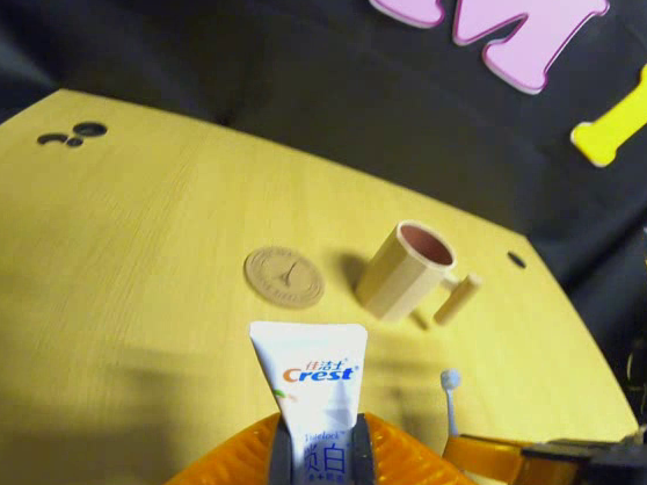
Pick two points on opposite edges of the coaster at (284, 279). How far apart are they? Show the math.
True size ≈ 9.5 cm
Edge pixels: (246, 259), (322, 297)
Size in pixels = √((322 − 246)² + (297 − 259)²) = 85 px
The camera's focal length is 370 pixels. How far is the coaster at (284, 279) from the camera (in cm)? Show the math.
Distance from the camera = focal length × true size / size in pixels = 370 × 9.5 / 85 = 41.4 cm
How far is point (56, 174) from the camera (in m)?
0.344
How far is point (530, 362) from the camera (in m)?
0.485
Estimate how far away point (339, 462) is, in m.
0.116
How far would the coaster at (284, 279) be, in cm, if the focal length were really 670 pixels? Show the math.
Distance from the camera = focal length × true size / size in pixels = 670 × 9.5 / 85 = 74.9 cm
